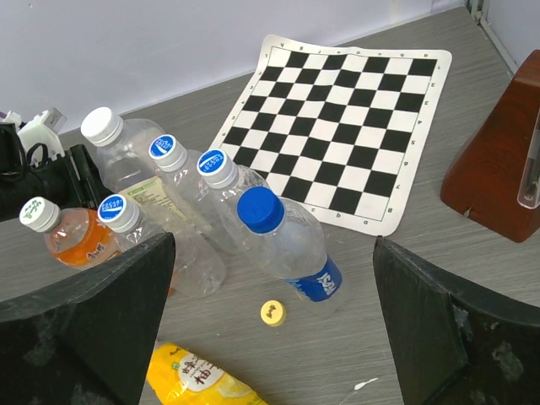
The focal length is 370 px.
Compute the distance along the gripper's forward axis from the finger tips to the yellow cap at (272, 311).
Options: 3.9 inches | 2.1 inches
3.9 inches

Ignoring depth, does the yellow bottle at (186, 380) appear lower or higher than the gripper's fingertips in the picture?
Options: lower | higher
lower

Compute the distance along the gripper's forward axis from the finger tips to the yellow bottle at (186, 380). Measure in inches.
0.8 inches.

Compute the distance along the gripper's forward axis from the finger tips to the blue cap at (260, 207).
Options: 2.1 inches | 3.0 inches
3.0 inches

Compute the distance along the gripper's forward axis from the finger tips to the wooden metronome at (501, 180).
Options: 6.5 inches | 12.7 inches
6.5 inches

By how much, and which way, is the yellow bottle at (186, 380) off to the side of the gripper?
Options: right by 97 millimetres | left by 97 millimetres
left by 97 millimetres

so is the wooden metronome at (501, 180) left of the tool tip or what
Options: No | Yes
No

